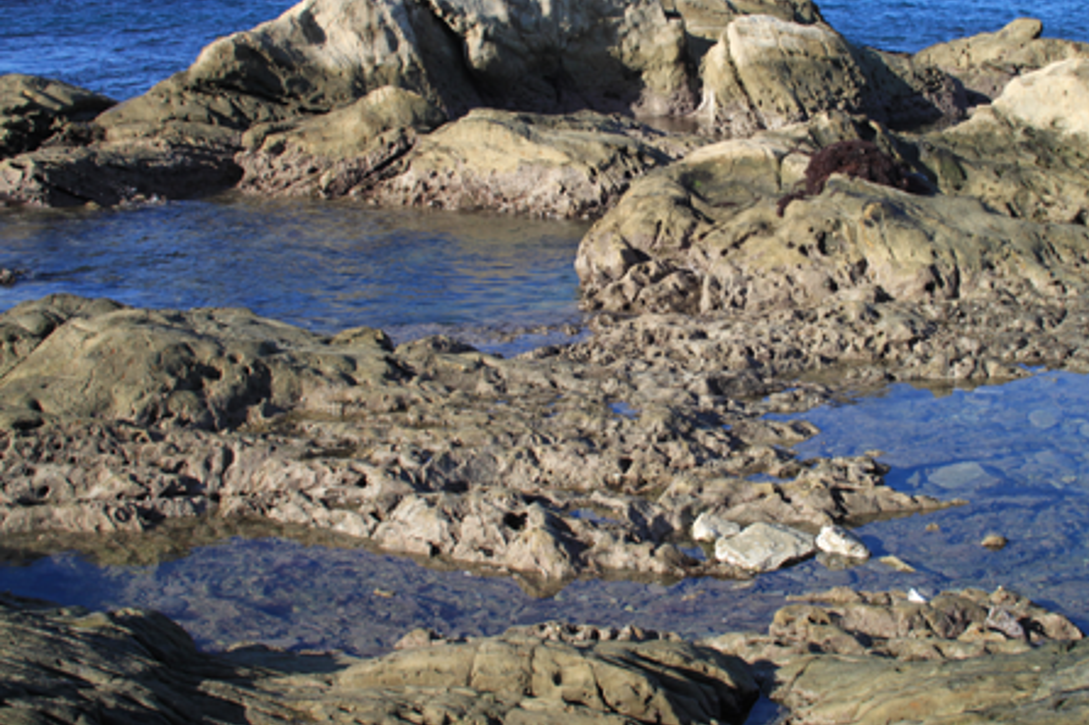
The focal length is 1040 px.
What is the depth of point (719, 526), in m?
6.387
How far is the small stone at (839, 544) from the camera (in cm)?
622.3
